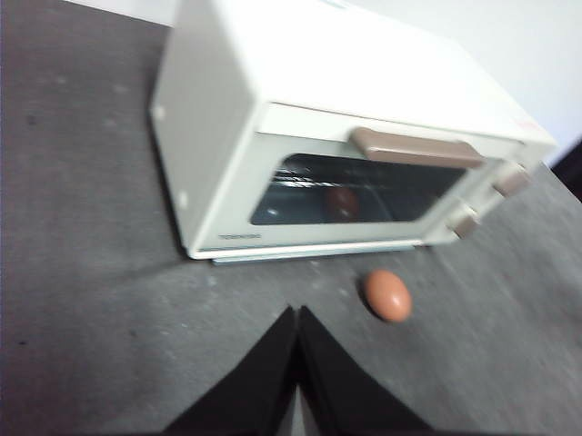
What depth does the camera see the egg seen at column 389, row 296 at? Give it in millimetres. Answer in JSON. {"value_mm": 445}
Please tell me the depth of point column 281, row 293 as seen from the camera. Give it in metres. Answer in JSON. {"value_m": 0.418}
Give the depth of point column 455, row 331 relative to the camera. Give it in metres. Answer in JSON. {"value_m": 0.490}
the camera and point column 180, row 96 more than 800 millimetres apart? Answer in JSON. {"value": false}
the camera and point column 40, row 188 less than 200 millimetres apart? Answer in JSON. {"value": false}
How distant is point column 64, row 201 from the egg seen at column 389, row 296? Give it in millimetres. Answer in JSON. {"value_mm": 335}
